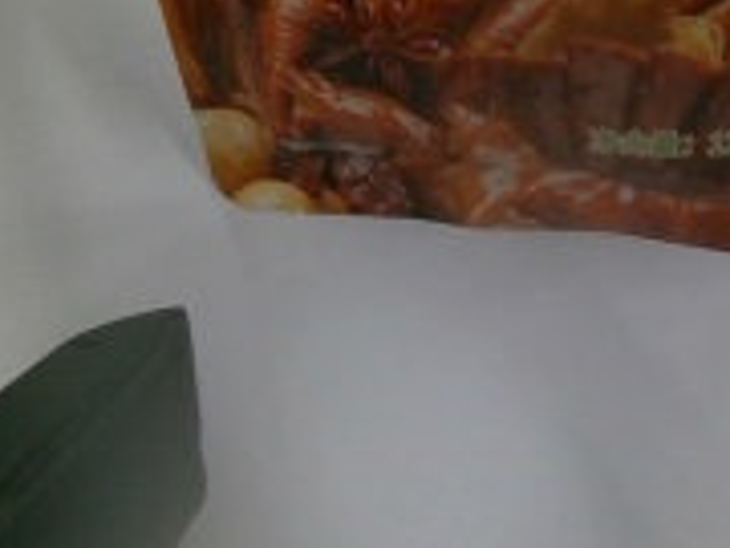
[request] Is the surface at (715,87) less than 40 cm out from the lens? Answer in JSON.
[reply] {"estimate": true}
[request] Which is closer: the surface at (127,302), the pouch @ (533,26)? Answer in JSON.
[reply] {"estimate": "pouch @ (533,26)"}
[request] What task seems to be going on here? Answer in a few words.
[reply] Possibly picking up a food packet
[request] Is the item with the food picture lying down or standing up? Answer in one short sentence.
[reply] It appears to be lying flat on the pale surface.
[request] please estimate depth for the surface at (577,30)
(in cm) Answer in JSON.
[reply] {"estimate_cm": 17.4}
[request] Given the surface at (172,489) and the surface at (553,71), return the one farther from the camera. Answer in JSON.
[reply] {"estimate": "surface at (553,71)"}
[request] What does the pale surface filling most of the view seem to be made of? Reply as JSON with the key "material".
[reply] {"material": "fabric"}
